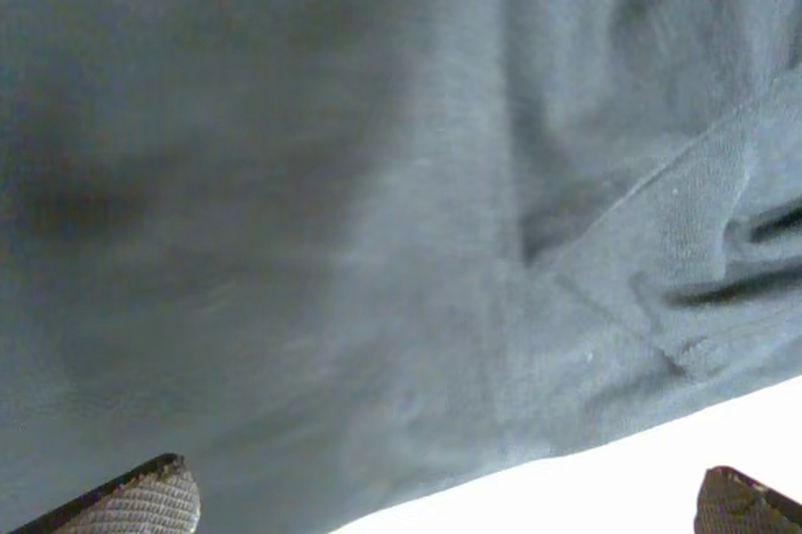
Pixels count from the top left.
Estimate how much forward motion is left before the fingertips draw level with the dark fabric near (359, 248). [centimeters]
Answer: 9.1
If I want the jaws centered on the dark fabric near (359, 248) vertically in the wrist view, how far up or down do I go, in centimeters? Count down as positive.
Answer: -1.0
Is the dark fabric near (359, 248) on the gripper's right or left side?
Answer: left
